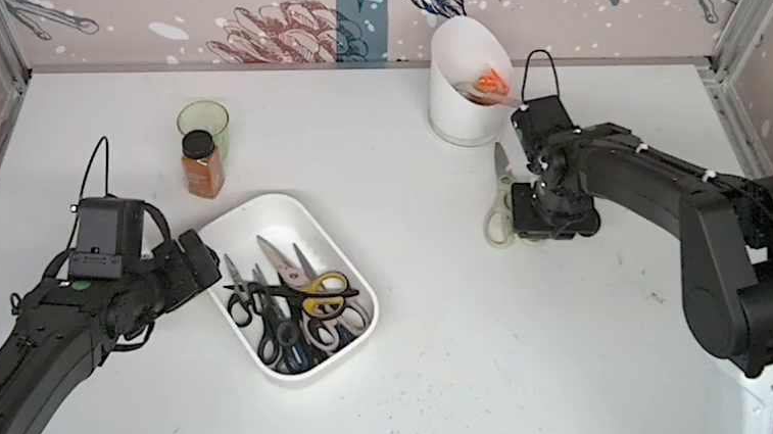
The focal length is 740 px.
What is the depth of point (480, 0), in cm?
121.3
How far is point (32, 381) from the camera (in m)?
0.526
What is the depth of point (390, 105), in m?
1.214
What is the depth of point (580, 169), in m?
0.755
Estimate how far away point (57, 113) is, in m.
1.184
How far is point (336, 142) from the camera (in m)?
1.125
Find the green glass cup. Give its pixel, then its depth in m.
(197, 115), 1.096 m
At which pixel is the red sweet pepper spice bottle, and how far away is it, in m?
(203, 163), 1.014 m
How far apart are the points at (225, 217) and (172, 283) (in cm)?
18.2
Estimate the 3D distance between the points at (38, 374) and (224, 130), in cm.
54.9
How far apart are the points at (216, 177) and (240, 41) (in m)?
0.293
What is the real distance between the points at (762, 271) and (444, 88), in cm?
51.5
